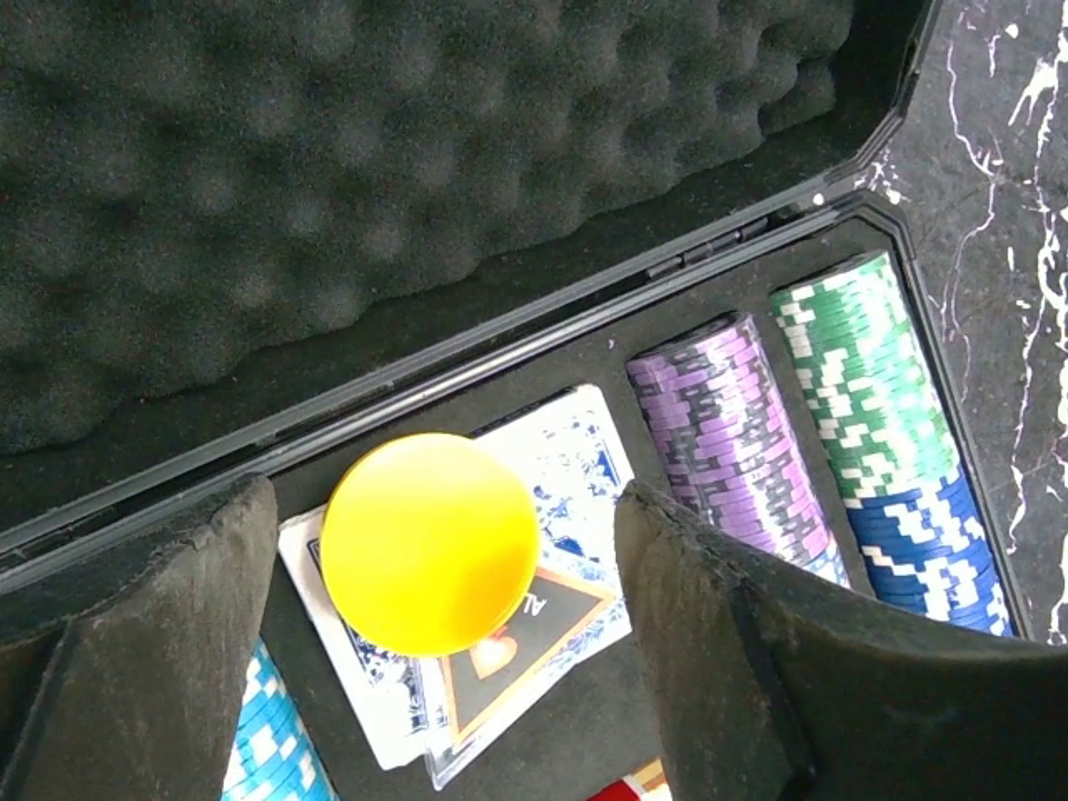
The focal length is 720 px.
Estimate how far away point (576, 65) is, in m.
0.17
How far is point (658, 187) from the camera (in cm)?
20.1
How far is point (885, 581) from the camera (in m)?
0.22
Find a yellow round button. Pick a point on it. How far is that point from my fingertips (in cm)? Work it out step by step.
Where the fingertips would meet: pixel (442, 493), depth ≈ 14.9 cm
Yellow round button: pixel (429, 538), depth ≈ 16.1 cm
Forward = object depth - fingertip depth = 16.1 - 14.9 = 1.2 cm
Right of the fingertips ≈ -0.3 cm
Down from the fingertips ≈ 1.1 cm
Straight-line distance = √(forward² + right² + down²) = √(1.2² + (-0.3)² + 1.1²) = 1.7 cm
